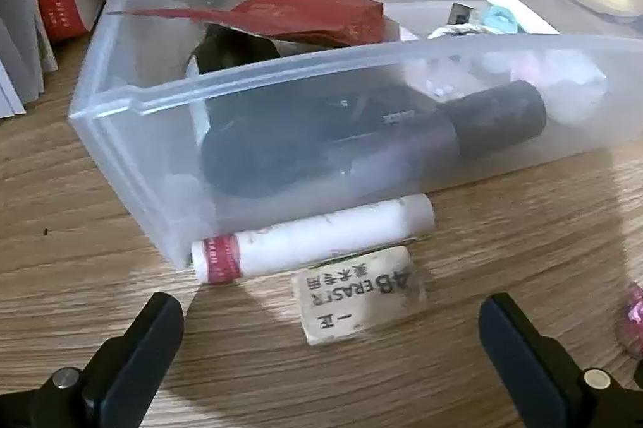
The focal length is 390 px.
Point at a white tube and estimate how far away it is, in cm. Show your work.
Location: (290, 245)
Endpoints: (193, 266), (434, 215)
Apparent span = √((434 - 193)² + (266 - 215)²) = 246 px
Physical span ≈ 8.3 cm
Depth = focal length · physical span / apparent span = 390 · 8.3 / 246 = 13.2 cm
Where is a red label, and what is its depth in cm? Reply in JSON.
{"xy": [223, 249], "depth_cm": 12.1}
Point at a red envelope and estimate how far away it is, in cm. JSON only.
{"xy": [318, 17], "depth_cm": 13.0}
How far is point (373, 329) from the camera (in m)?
0.12
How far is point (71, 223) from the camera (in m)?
0.14
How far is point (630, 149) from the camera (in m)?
0.17
